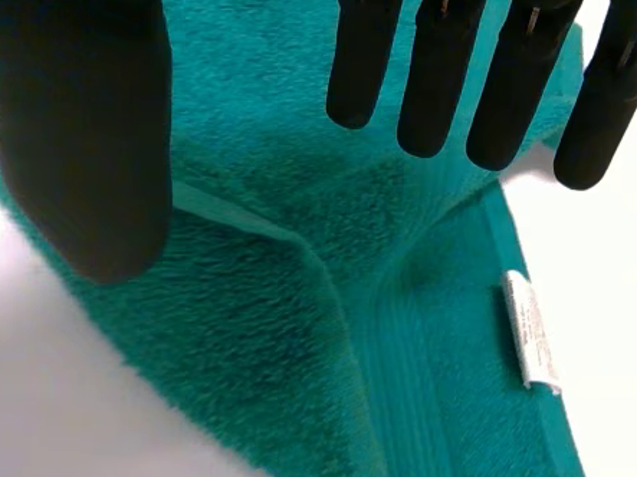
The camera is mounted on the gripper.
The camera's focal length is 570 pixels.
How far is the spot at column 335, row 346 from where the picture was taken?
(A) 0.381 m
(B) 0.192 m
B

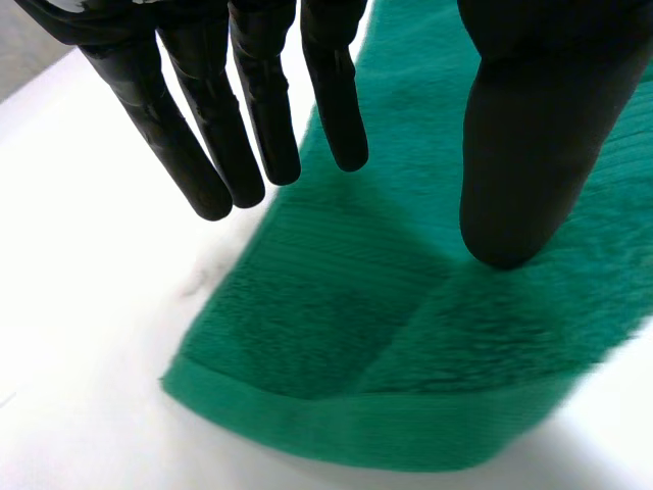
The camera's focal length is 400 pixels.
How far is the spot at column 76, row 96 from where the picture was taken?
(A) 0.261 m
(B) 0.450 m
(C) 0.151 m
B

